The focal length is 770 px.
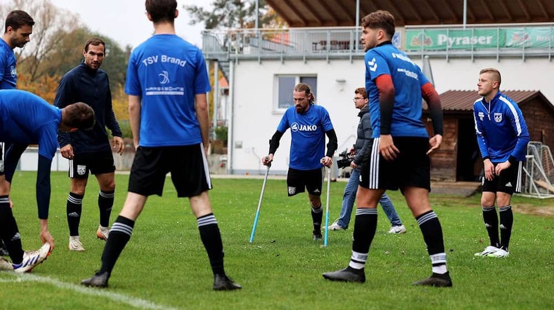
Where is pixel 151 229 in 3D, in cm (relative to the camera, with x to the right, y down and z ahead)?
(-182, 108, 1119)

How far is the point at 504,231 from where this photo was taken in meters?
9.17

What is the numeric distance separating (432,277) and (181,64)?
2.80 metres

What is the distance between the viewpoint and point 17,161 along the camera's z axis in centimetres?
751

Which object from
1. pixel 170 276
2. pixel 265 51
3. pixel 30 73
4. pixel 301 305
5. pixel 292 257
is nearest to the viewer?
pixel 301 305

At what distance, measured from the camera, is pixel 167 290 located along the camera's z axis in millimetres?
6102

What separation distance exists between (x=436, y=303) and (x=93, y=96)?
4849mm

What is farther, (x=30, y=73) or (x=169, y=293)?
(x=30, y=73)

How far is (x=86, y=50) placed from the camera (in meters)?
8.85

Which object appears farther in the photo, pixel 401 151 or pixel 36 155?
pixel 36 155

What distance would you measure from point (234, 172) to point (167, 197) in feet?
56.8

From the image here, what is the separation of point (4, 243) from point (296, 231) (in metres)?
4.77

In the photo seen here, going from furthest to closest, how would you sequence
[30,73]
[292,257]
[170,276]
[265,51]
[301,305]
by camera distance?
[30,73] → [265,51] → [292,257] → [170,276] → [301,305]

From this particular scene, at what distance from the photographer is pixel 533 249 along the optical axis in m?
9.80

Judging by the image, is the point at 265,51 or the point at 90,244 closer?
the point at 90,244

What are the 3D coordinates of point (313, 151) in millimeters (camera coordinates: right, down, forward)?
(489, -48, 10242)

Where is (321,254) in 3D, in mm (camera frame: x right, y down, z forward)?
(502, 1125, 8680)

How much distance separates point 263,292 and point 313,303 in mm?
559

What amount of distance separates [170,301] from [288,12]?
123 ft

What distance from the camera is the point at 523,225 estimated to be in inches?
540

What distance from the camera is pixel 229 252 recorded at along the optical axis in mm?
8633

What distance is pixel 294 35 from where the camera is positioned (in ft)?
116

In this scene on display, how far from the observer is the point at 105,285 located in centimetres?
607
